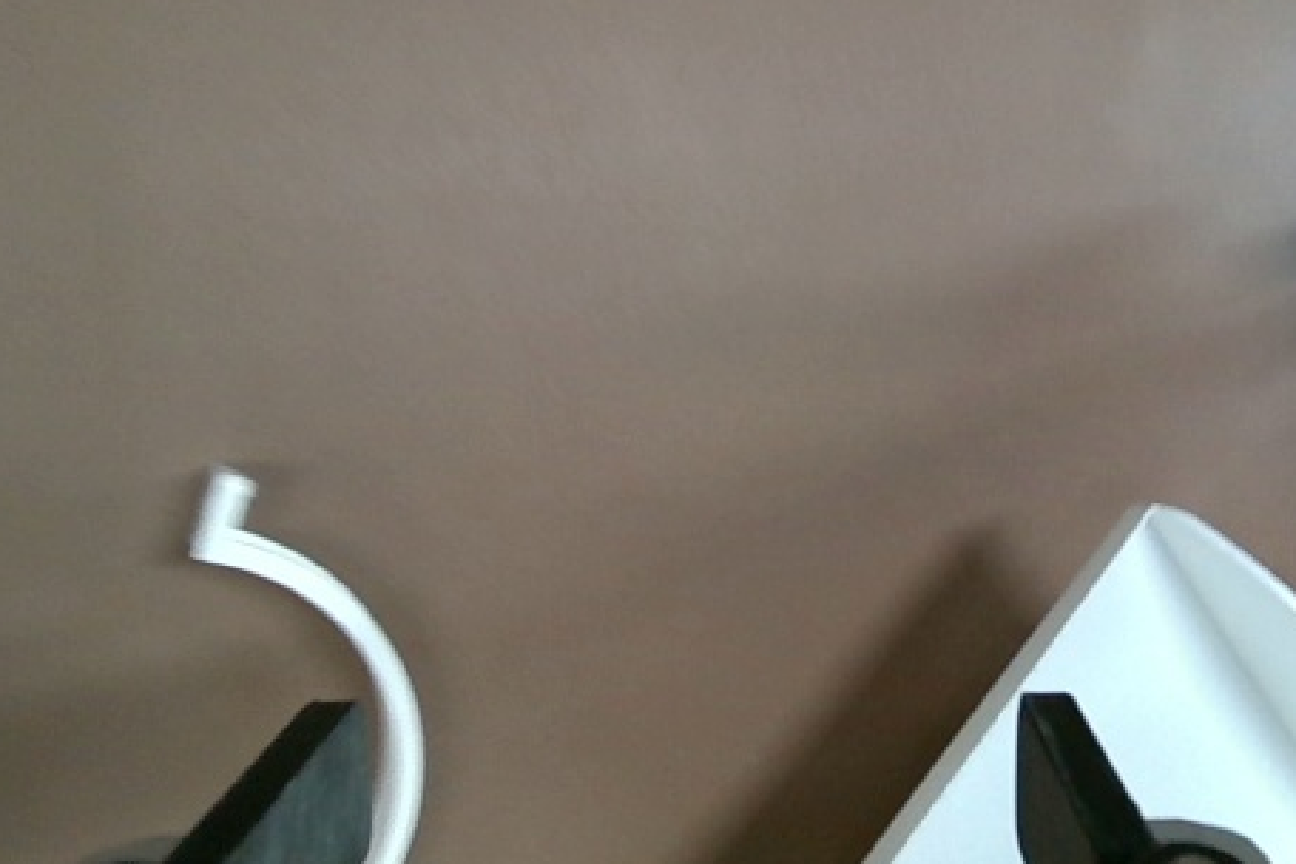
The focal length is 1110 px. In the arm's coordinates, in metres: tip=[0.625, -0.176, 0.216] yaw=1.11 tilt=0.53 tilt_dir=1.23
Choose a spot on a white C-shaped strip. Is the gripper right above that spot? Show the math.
White C-shaped strip: pixel (220, 541)
Going straight down, the gripper lands at: (385, 480)
Offset right in the picture ≈ -0.051 m
Offset up in the picture ≈ -0.011 m
Picture right, in the arm's axes = (cos(yaw), sin(yaw)) = (cos(1.11), sin(1.11)) = (0.445, 0.896)
Picture up, in the arm's axes = (-sin(yaw), cos(yaw)) = (-0.896, 0.445)
Move = offset right × picture right + offset up × picture up = -0.051 × (0.445, 0.896) + (-0.011) × (-0.896, 0.445) = (-0.013, -0.051) m
Target = tip + move = (0.625, -0.176) + (-0.013, -0.051) = (0.612, -0.227) m
Distance to move = √((-0.013)² + (-0.051)²) = 0.053 m
Lined up (within 0.02 m)? 0.053 ≥ 0.02, so no
